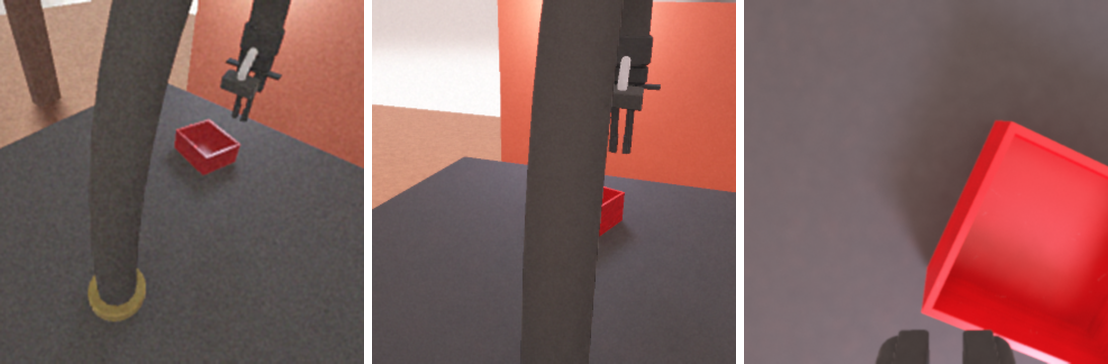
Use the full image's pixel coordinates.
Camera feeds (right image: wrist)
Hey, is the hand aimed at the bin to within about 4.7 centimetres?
no

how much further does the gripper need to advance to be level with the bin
approximately 14.1 centimetres

